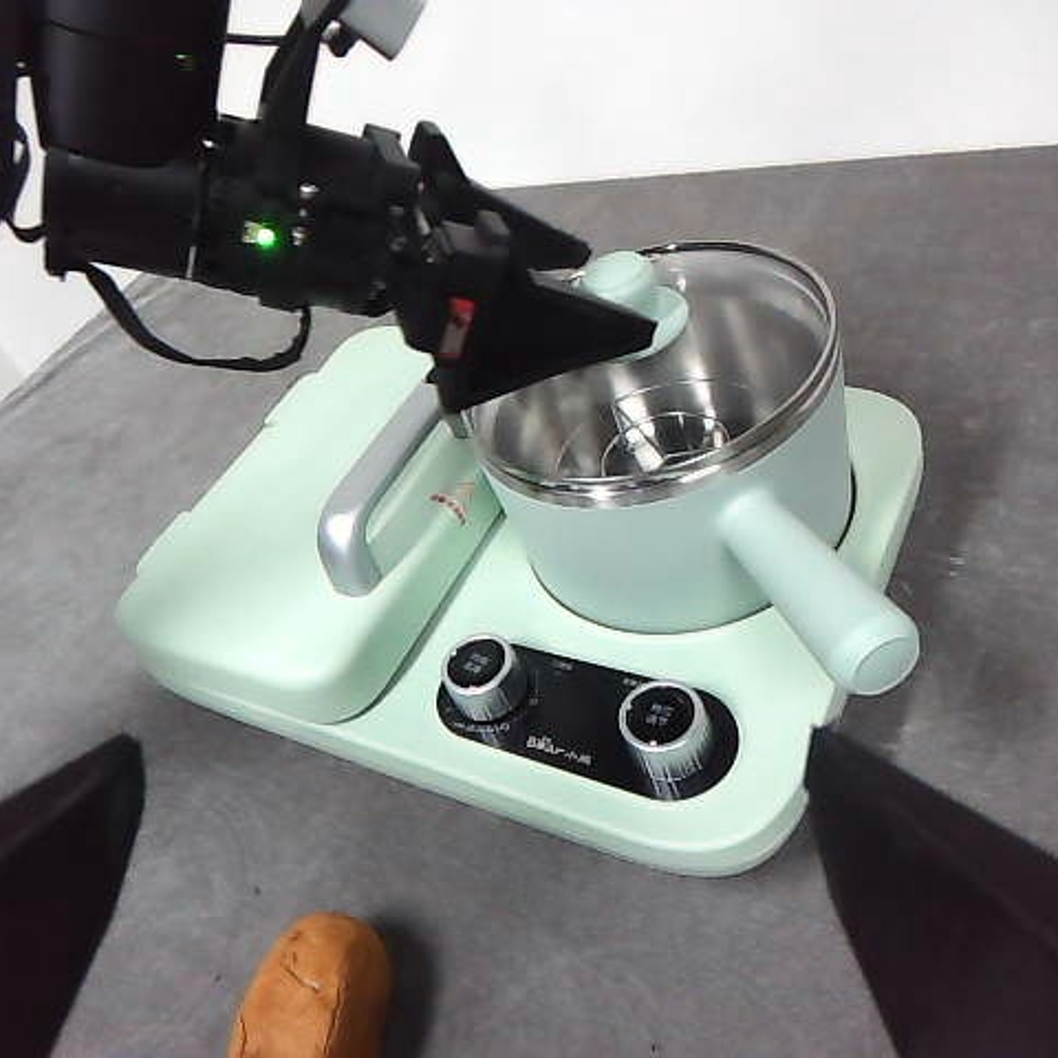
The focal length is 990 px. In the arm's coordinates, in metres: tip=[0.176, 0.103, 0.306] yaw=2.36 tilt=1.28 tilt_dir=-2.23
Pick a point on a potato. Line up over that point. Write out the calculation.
Potato: pixel (314, 995)
Going straight down, the gripper lands: below the image
Offset right in the image ≈ -0.155 m
Offset up in the image ≈ 0.100 m
Image right, in the arm's axes = (cos(yaw), sin(yaw)) = (cos(2.36), sin(2.36)) = (-0.710, 0.704)
Image up, in the arm's axes = (-sin(yaw), cos(yaw)) = (-0.704, -0.710)
Move = offset right × image right + offset up × image up = -0.155 × (-0.710, 0.704) + 0.100 × (-0.704, -0.710) = (0.040, -0.180) m
Target = tip + move = (0.176, 0.103) + (0.040, -0.180) = (0.216, -0.077) m
Length of the move = √(0.040² + (-0.180)²) = 0.184 m
Lined up before the move (within 0.02 m)? 0.184 ≥ 0.02, so no
